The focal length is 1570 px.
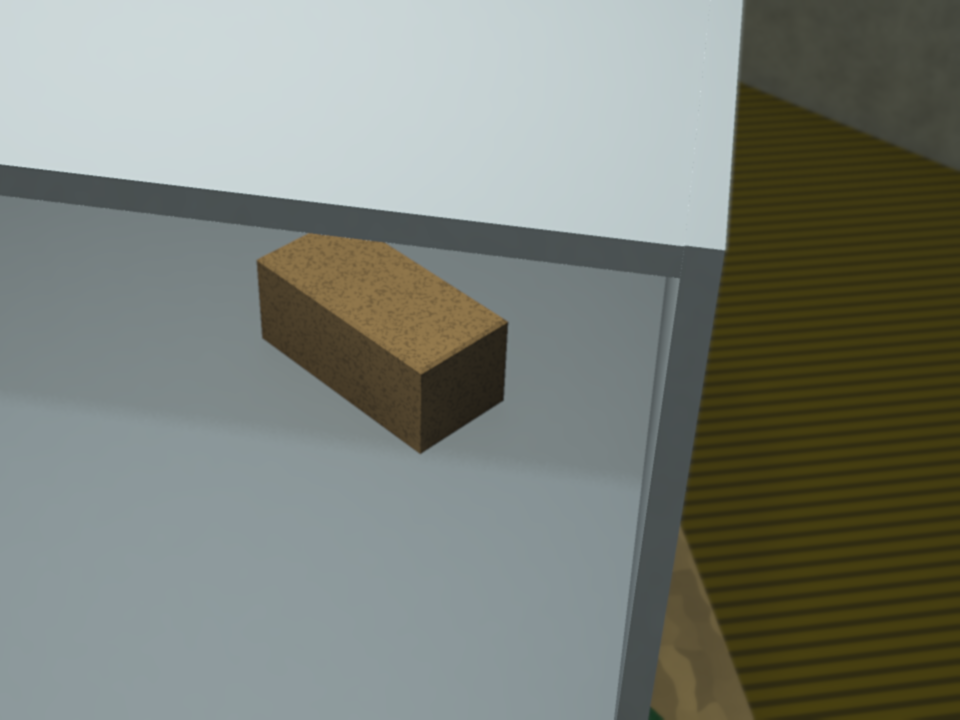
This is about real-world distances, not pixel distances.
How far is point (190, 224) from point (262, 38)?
0.20m

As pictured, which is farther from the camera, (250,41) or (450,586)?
(450,586)

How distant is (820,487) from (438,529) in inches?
85.01

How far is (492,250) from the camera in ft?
0.73

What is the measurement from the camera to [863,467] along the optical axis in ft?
8.15

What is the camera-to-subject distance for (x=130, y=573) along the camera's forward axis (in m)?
0.35

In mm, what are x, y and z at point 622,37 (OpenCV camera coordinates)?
(24, -54, 261)

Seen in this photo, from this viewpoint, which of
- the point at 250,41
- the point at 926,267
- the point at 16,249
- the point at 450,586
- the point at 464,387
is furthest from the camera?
the point at 926,267

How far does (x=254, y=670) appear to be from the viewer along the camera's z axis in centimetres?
32.9

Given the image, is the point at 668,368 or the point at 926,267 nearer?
the point at 668,368

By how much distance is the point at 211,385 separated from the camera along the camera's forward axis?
1.305ft

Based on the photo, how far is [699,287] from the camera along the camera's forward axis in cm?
21.9

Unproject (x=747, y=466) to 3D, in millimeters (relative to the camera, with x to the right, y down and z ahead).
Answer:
(423, 168, 2477)

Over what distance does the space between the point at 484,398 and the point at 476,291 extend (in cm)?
5.2

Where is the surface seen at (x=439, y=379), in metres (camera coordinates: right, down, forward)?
(-0.010, 0.005, 0.370)

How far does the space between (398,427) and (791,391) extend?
2304 mm

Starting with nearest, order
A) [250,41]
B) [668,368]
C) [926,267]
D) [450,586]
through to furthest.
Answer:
[668,368] → [250,41] → [450,586] → [926,267]

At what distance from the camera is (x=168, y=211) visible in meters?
0.23

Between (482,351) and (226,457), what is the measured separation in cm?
6.7

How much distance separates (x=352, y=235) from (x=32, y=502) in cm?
17.2

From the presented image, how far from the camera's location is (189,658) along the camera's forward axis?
0.33 meters

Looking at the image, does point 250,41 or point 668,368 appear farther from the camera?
point 250,41

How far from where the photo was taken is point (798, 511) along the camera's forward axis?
2404 millimetres
